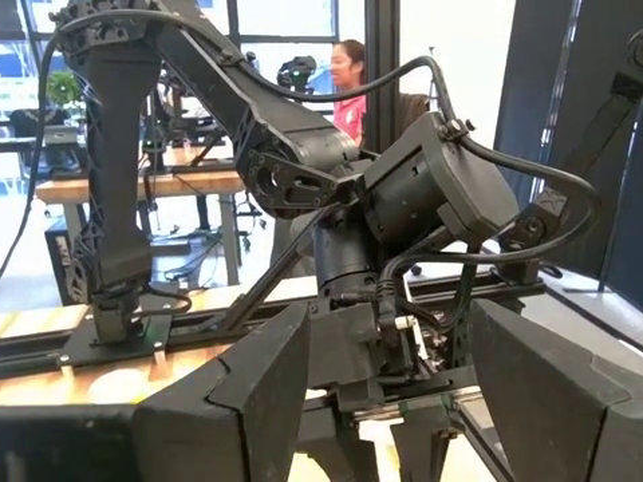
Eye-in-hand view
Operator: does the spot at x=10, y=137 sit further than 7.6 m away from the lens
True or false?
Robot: False.
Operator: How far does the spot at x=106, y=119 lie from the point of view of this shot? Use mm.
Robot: 443 mm.
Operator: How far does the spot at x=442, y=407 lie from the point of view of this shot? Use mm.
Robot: 216 mm.
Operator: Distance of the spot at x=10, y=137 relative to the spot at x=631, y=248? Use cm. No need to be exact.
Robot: 445 cm.
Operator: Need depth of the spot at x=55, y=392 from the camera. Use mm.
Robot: 515 mm.
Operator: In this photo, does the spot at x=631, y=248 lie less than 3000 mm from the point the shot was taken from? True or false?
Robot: True.
